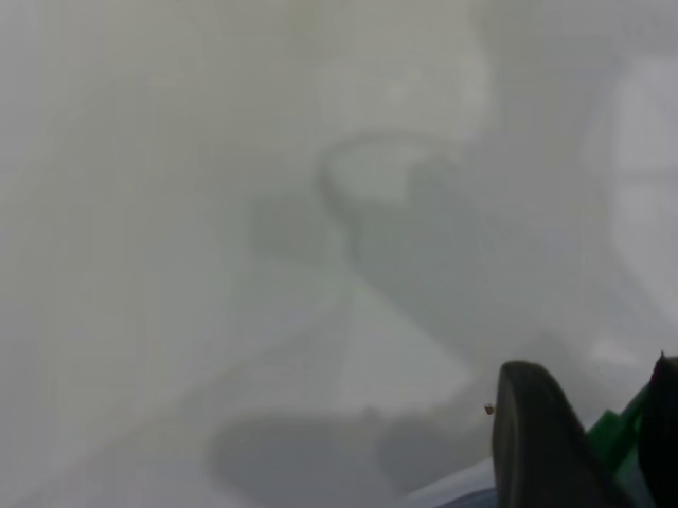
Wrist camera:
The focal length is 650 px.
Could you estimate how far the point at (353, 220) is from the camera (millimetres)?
Roughly 278 millimetres

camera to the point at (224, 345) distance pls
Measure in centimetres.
Roughly 26.6 centimetres

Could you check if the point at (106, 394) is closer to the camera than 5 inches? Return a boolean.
False

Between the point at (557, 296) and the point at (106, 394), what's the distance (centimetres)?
Roughly 19.0 centimetres

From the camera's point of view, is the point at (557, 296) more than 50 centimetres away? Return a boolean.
False

